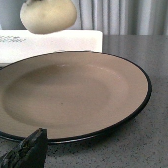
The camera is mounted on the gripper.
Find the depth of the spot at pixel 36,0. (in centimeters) 22.6 centimeters from the camera.
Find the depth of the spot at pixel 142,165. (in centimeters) 19.5 centimeters from the camera.
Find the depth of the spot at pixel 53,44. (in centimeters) 57.6 centimeters from the camera.
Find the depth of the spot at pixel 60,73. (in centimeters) 33.7 centimeters from the camera.
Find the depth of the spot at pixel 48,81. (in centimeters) 32.3 centimeters from the camera.
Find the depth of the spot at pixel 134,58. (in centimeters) 46.1 centimeters from the camera.
